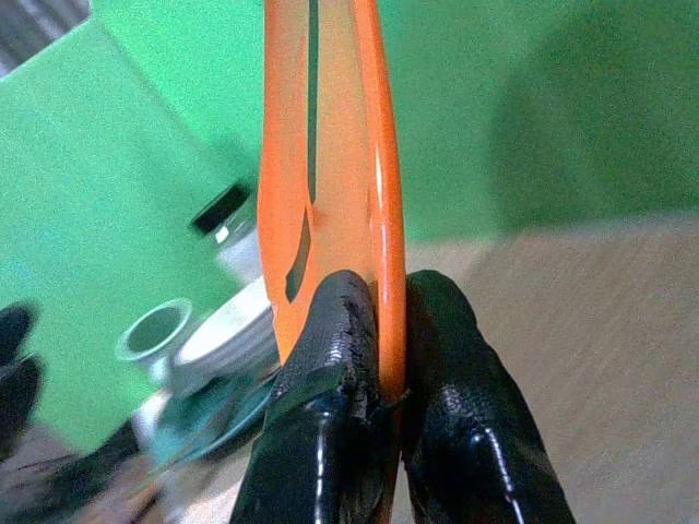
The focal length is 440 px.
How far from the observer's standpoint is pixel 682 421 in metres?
0.170

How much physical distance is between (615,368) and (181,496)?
0.360m

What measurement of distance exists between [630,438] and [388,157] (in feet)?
0.578

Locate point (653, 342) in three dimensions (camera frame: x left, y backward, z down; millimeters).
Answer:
(-143, -204, 41)

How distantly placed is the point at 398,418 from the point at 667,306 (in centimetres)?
21.0

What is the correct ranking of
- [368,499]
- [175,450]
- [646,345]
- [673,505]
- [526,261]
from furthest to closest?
[175,450] > [526,261] > [646,345] > [673,505] > [368,499]

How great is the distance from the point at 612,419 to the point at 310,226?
0.501ft

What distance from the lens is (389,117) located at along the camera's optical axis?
73mm

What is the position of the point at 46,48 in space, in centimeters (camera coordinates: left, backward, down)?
(43.7, -63.9, -29.9)

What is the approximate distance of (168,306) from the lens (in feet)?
1.692

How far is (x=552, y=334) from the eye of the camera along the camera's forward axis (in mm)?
247

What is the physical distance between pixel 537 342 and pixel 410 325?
206 millimetres

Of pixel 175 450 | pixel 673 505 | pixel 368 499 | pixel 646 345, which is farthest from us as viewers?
pixel 175 450

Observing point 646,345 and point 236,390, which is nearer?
point 646,345

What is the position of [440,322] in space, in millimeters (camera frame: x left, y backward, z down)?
(-14, -69, 11)

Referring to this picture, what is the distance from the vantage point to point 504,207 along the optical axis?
32.7 centimetres

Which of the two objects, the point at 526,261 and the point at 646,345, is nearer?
the point at 646,345

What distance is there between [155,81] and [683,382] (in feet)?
2.341

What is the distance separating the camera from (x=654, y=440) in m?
0.171

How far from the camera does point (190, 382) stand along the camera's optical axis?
0.438 meters

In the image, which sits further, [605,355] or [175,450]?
[175,450]

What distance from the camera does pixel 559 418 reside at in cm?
20.3

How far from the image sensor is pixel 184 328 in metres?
0.458
